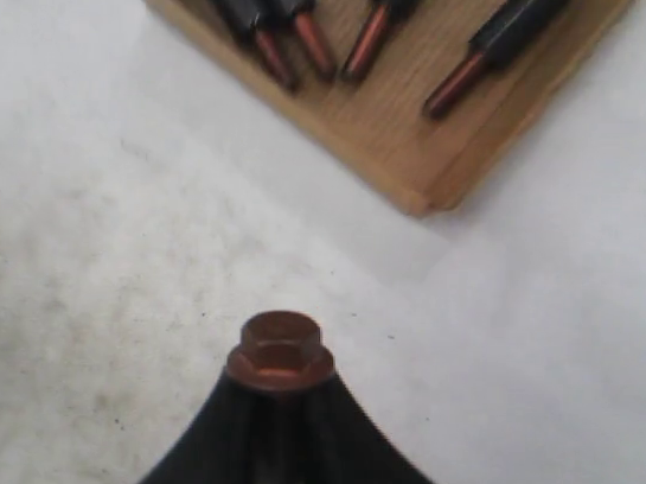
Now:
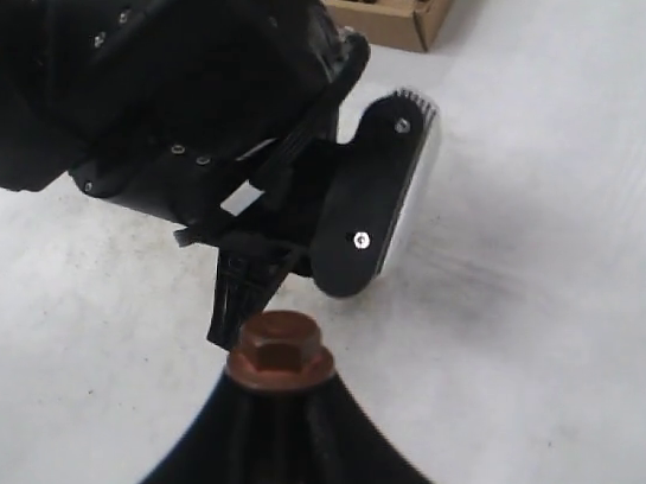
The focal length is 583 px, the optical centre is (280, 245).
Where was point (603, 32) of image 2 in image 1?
[625, 282]
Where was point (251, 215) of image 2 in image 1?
out of view
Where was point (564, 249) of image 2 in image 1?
out of view
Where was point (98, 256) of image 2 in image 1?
out of view
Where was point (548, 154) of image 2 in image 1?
[515, 440]
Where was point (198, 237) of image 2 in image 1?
moved
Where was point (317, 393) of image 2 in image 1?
on the gripper
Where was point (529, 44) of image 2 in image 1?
[530, 263]
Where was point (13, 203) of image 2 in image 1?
out of view
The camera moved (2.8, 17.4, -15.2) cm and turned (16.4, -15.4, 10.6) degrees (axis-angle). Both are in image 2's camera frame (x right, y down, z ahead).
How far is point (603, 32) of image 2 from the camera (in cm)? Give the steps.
Match in image 1: (625, 282)
Lens distortion: small
With the camera's turn undone = (625, 282) rotated by (-16.4, 15.4, -10.6) degrees = (931, 385)
Parallax in y = 385 - 32 = 353 px
Pixels from centre = 385 - 245 = 140 px
Depth = (focal length · move down - pixels from centre · move ahead) / parallax = (583 · 17.4 - 140 · (-15.2)) / 353 = (10144.2 - (-2128)) / 353 = 12272.2 / 353 = 34.8 cm
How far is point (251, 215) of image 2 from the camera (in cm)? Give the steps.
Match in image 1: out of view, so can't triangulate
Depth ≈ 25.0 cm
